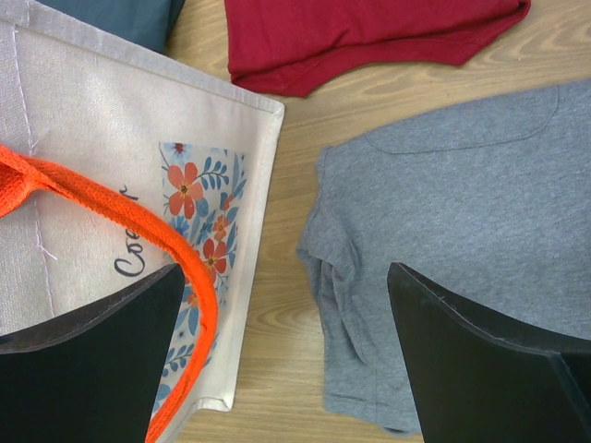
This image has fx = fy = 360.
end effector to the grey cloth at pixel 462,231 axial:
9.9 centimetres
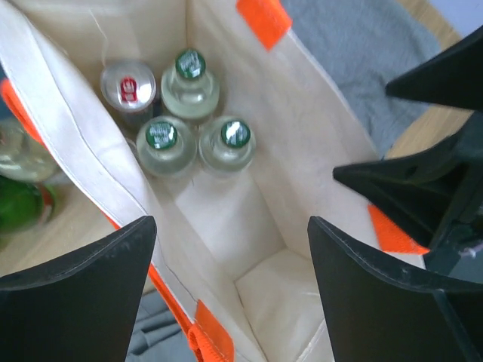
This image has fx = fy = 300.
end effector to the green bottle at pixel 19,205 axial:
10.2 centimetres
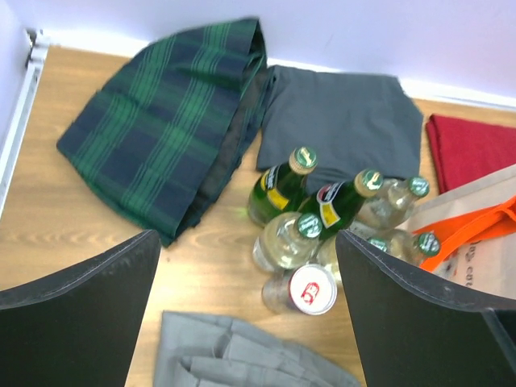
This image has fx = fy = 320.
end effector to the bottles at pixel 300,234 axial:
9.3 centimetres
